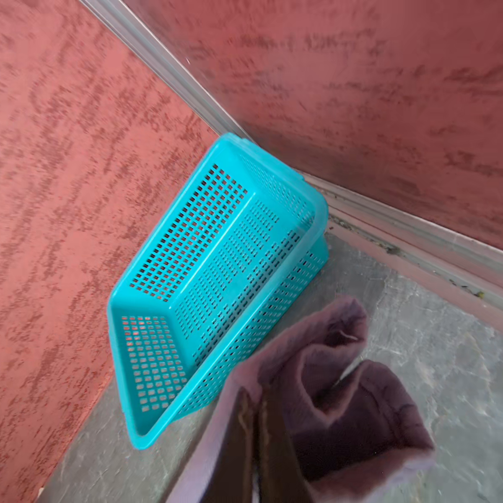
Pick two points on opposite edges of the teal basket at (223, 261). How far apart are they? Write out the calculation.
Actual size ~ 35.5 cm
Opposite edges: (122, 408), (293, 170)
Size in the image = sqrt((293 - 122)**2 + (408 - 170)**2) = 293 px
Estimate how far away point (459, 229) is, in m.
0.327
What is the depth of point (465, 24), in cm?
13.1
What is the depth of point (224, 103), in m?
0.475
